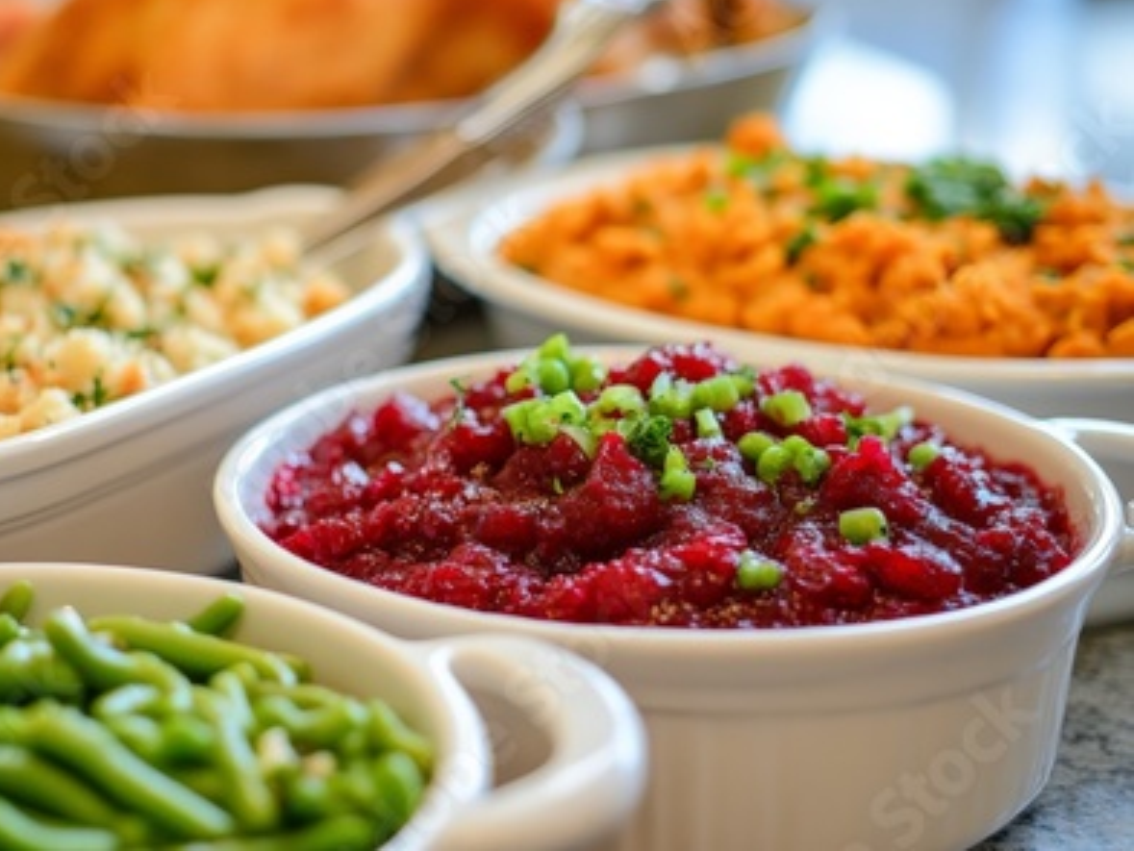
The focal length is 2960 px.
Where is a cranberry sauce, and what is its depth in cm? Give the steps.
Location: (665, 500)
Opposite edges: (272, 483), (1069, 523)
Size in the image = √((1069 − 272)² + (523 − 483)²) = 798 px
Physical size ≈ 18.2 cm
Distance = focal length × physical size / size in the image = 2960 × 18.2 / 798 = 67.5 cm
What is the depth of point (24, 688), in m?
0.596
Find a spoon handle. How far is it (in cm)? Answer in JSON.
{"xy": [526, 82], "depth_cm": 95.4}
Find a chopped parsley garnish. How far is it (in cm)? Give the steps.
Location: (973, 197)
Opposite edges: (910, 174), (1040, 217)
Size in the image = √((1040 − 910)² + (217 − 174)²) = 137 px
Physical size ≈ 4.0 cm
Distance = focal length × physical size / size in the image = 2960 × 4.0 / 137 = 86.4 cm
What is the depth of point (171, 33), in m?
1.101
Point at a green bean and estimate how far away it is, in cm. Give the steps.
Location: (122, 771)
Opposite edges: (30, 711), (229, 832)
Size in the image = √((229 − 30)² + (832 − 711)²) = 233 px
Physical size ≈ 4.5 cm
Distance = focal length × physical size / size in the image = 2960 × 4.5 / 233 = 57.2 cm
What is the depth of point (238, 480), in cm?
70.3
